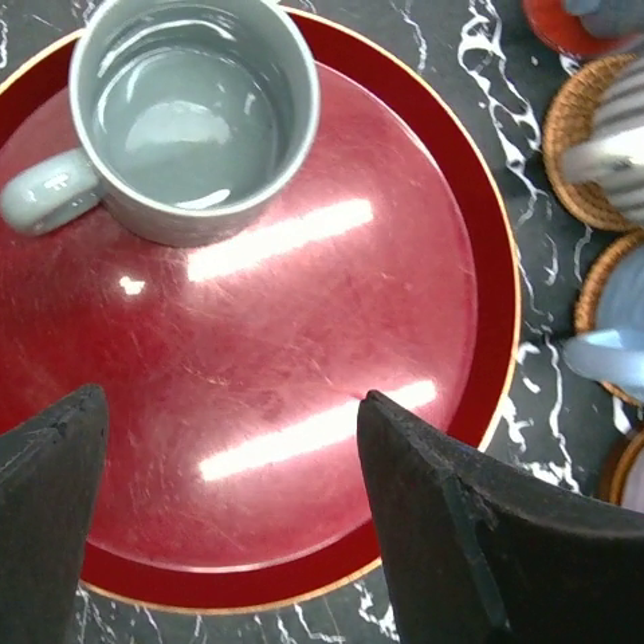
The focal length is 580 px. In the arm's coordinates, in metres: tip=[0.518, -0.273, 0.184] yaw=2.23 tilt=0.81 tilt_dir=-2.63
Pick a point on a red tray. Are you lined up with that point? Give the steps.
Red tray: pixel (235, 336)
Spot straight below the gripper: (187, 339)
Gap right in the image ≈ 0.025 m
Gap up in the image ≈ 0.001 m
Image right, in the arm's axes = (cos(yaw), sin(yaw)) = (cos(2.23), sin(2.23)) = (-0.612, 0.790)
Image up, in the arm's axes = (-sin(yaw), cos(yaw)) = (-0.790, -0.612)
Move = gap right × image right + gap up × image up = 0.025 × (-0.612, 0.790) + 0.001 × (-0.790, -0.612) = (-0.016, 0.019) m
Goal = tip + move = (0.518, -0.273) + (-0.016, 0.019) = (0.502, -0.254) m
Distance to move = √((-0.016)² + 0.019²) = 0.025 m
Lined up (within 0.02 m)? 0.025 ≥ 0.02, so no
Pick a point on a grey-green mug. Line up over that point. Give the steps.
Grey-green mug: pixel (192, 81)
Spot straight below the gripper: (187, 339)
Gap right in the image ≈ 0.002 m
Gap up in the image ≈ 0.127 m
Image right, in the arm's axes = (cos(yaw), sin(yaw)) = (cos(2.23), sin(2.23)) = (-0.612, 0.790)
Image up, in the arm's axes = (-sin(yaw), cos(yaw)) = (-0.790, -0.612)
Move = gap right × image right + gap up × image up = 0.002 × (-0.612, 0.790) + 0.127 × (-0.790, -0.612) = (-0.102, -0.076) m
Goal = tip + move = (0.518, -0.273) + (-0.102, -0.076) = (0.416, -0.349) m
Distance to move = √((-0.102)² + (-0.076)²) = 0.127 m
Lined up before moving (within 0.02 m)? 0.127 ≥ 0.02, so no
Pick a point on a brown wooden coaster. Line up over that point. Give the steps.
Brown wooden coaster: pixel (568, 128)
Spot straight below the gripper: (187, 339)
Gap right in the image ≈ 0.211 m
Gap up in the image ≈ 0.115 m
Image right, in the arm's axes = (cos(yaw), sin(yaw)) = (cos(2.23), sin(2.23)) = (-0.612, 0.790)
Image up, in the arm's axes = (-sin(yaw), cos(yaw)) = (-0.790, -0.612)
Move = gap right × image right + gap up × image up = 0.211 × (-0.612, 0.790) + 0.115 × (-0.790, -0.612) = (-0.220, 0.096) m
Goal = tip + move = (0.518, -0.273) + (-0.220, 0.096) = (0.298, -0.177) m
Distance to move = √((-0.220)² + 0.096²) = 0.240 m
Lined up before moving (within 0.02 m)? 0.240 ≥ 0.02, so no
